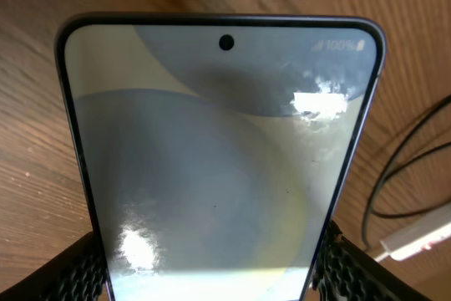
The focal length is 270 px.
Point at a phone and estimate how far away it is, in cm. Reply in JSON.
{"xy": [215, 150], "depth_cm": 7.1}
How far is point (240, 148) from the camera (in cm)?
7.1
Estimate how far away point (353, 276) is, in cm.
7.2
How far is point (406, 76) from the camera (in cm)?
20.0
